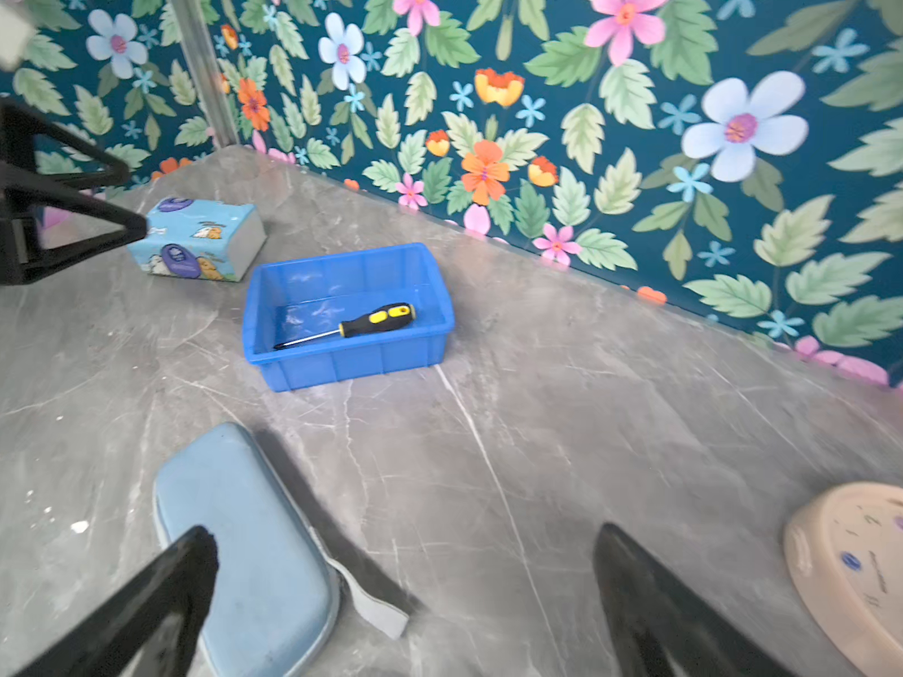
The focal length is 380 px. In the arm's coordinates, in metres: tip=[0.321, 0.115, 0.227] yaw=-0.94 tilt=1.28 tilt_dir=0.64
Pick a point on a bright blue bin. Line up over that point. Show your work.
Bright blue bin: at (306, 294)
Where the gripper would land: (397, 672)
Offset right in the image ≈ -0.106 m
Offset up in the image ≈ 0.325 m
Image right, in the arm's axes = (cos(yaw), sin(yaw)) = (cos(-0.94), sin(-0.94)) = (0.590, -0.808)
Image up, in the arm's axes = (-sin(yaw), cos(yaw)) = (0.808, 0.590)
Move = offset right × image right + offset up × image up = -0.106 × (0.590, -0.808) + 0.325 × (0.808, 0.590) = (0.200, 0.277) m
Goal = tip + move = (0.321, 0.115) + (0.200, 0.277) = (0.521, 0.392) m
Length of the move = √(0.200² + 0.277²) = 0.342 m
Lined up before moving (within 0.02 m)? 0.342 ≥ 0.02, so no
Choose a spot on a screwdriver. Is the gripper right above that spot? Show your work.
Screwdriver: at (393, 316)
Where the gripper would land: (397, 672)
Offset right in the image ≈ -0.001 m
Offset up in the image ≈ 0.270 m
Image right, in the arm's axes = (cos(yaw), sin(yaw)) = (cos(-0.94), sin(-0.94)) = (0.590, -0.808)
Image up, in the arm's axes = (-sin(yaw), cos(yaw)) = (0.808, 0.590)
Move = offset right × image right + offset up × image up = -0.001 × (0.590, -0.808) + 0.270 × (0.808, 0.590) = (0.218, 0.160) m
Goal = tip + move = (0.321, 0.115) + (0.218, 0.160) = (0.539, 0.275) m
Length of the move = √(0.218² + 0.160²) = 0.270 m
Lined up (within 0.02 m)? 0.270 ≥ 0.02, so no
